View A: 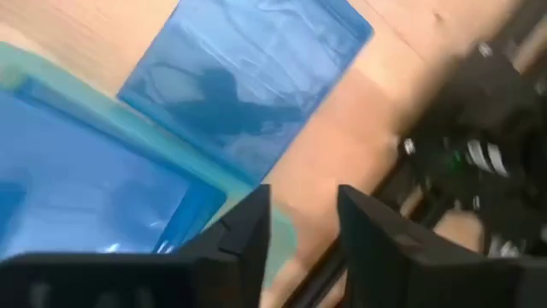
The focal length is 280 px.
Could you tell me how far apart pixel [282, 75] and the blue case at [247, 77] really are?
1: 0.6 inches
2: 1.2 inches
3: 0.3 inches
2
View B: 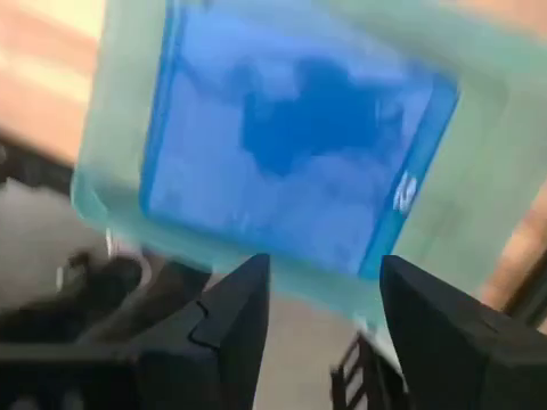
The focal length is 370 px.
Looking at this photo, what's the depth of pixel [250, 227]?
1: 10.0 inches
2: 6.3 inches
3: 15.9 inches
1
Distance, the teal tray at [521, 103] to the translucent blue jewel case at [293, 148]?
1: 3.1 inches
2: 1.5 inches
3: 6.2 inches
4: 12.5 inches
3
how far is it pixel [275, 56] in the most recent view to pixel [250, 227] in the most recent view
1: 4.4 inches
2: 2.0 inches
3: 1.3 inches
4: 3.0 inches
1
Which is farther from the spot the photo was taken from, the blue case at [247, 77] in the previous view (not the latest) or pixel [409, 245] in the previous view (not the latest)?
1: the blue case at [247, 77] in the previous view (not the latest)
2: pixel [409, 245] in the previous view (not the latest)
1
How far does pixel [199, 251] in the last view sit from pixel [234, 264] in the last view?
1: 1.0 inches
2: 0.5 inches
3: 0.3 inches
1
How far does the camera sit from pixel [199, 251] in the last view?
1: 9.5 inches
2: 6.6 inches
1
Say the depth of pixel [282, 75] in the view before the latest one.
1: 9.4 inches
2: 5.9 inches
1
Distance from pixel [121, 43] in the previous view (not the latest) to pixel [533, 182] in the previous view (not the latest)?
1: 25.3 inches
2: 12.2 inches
2
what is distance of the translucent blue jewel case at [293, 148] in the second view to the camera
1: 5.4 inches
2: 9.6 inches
2
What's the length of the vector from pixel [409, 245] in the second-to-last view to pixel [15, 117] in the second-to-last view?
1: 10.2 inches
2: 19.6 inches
1
